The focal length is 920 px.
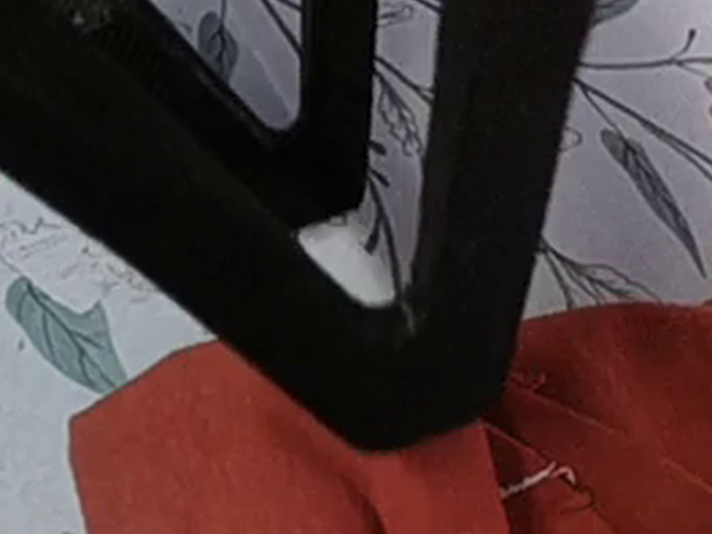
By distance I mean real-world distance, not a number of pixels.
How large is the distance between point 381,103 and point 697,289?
61 mm

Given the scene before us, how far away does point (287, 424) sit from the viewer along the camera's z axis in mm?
98

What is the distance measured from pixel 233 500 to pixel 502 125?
0.162ft

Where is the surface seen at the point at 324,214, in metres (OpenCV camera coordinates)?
(-0.005, -0.008, 0.140)

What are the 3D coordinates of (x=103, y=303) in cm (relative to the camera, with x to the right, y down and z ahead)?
(-3.8, 0.5, 13.6)

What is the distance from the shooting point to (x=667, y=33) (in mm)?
168

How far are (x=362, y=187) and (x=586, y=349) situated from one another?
41 millimetres

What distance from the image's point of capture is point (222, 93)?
132 millimetres

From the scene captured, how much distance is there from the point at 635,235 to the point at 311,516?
80mm

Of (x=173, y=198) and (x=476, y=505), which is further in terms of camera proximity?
(x=476, y=505)

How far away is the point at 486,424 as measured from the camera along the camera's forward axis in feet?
0.397

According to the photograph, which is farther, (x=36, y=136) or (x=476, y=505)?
(x=476, y=505)

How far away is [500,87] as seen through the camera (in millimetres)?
68

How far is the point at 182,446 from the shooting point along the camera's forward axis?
9.7cm

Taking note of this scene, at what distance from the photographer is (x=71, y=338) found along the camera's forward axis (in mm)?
133

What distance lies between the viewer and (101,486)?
0.099 meters

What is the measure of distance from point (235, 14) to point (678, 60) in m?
0.083

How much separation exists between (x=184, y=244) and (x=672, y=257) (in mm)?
101

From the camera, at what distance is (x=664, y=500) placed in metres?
0.113

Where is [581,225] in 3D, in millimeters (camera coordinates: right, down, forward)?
(37, -7, 147)
